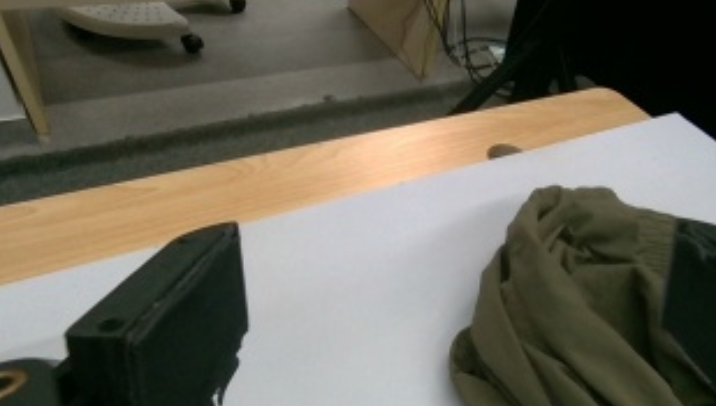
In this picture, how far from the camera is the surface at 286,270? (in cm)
about 36.0 centimeters

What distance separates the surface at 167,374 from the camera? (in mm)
about 70 millimeters

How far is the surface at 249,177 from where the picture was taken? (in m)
about 0.453 meters

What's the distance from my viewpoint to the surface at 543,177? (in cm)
about 46.8 centimeters

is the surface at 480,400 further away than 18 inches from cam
no

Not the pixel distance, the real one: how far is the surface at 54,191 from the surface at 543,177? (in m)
about 1.155 meters

